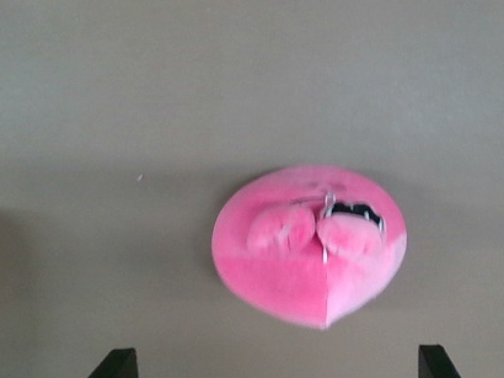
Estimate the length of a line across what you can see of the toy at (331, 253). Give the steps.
Real span ≈ 16.7 cm
Edge pixels: (228, 201), (389, 282)
Apparent span = √((389 − 228)² + (282 − 201)²) = 180 px
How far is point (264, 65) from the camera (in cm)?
52.2
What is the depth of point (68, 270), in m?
0.551
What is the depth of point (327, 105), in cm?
52.5
